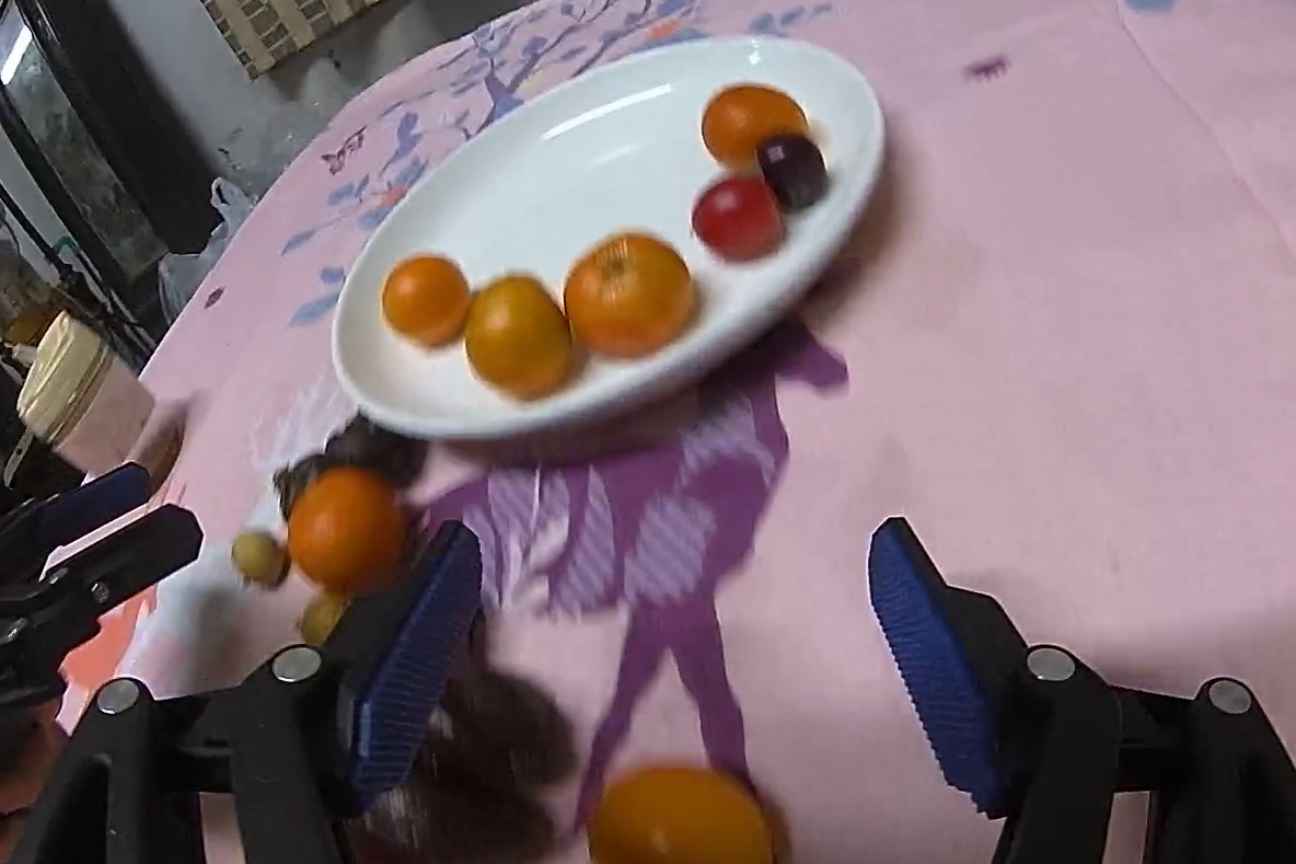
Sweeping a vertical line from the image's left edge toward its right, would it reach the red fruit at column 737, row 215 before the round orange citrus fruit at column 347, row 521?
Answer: no
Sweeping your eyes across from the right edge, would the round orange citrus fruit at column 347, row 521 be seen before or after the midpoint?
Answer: after
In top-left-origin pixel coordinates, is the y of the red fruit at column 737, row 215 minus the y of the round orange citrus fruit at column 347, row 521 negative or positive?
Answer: negative
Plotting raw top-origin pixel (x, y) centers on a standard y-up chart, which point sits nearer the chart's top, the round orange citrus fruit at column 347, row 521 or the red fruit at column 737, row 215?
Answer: the round orange citrus fruit
